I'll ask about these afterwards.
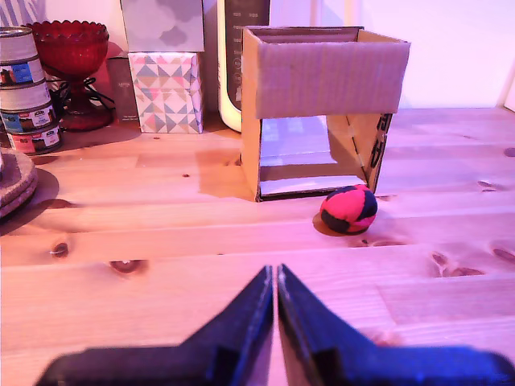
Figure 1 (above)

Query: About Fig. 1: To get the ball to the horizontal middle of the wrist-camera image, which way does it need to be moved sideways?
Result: Left.
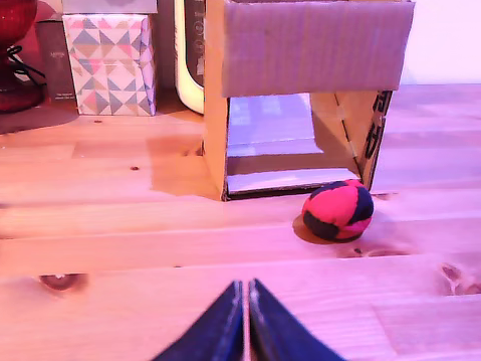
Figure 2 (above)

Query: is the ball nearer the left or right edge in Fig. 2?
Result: Right.
